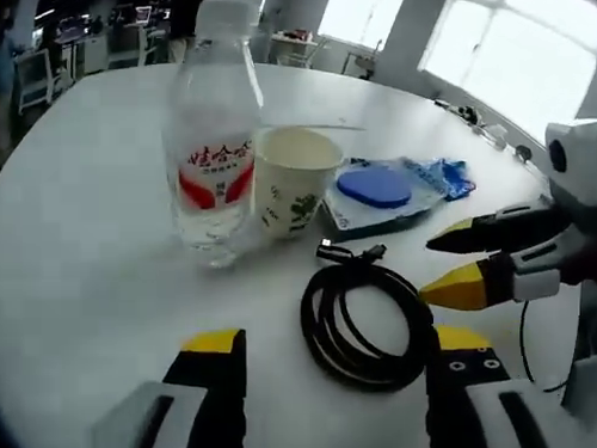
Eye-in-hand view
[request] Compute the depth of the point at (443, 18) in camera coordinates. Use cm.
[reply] It's about 169.1cm away.
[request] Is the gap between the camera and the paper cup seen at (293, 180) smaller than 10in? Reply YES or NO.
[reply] YES
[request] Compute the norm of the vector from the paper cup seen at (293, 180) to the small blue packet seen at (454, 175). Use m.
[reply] The distance is about 0.376m.
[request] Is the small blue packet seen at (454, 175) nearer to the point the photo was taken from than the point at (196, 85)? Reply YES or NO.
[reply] NO
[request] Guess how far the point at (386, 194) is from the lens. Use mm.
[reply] 287mm, roughly.
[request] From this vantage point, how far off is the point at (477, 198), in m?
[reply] I'd say 0.389m.
